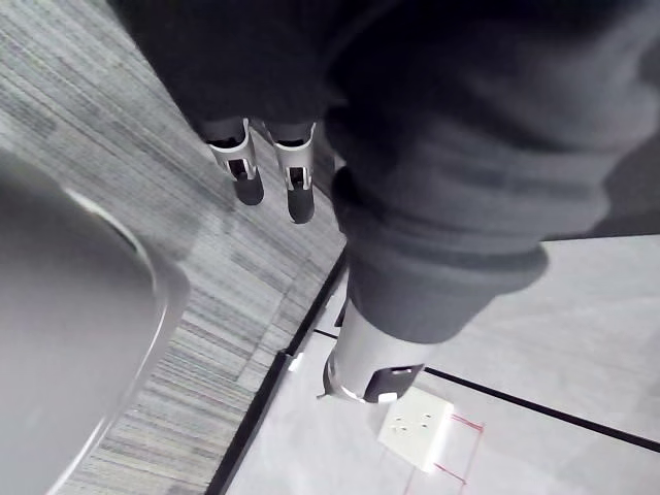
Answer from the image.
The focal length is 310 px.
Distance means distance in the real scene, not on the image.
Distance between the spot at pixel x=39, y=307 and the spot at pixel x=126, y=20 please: The distance is about 12.1 cm.
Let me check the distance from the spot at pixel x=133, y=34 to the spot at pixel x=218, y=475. I'd say 77.6 cm.
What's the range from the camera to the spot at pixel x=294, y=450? Its depth is about 53.6 cm.
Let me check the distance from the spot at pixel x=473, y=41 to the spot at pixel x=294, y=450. ~61.8 cm
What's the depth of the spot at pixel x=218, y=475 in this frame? Roughly 63.7 cm.
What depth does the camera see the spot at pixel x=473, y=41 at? That's 4.3 cm.
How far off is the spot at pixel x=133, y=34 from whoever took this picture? 7.8 cm from the camera.
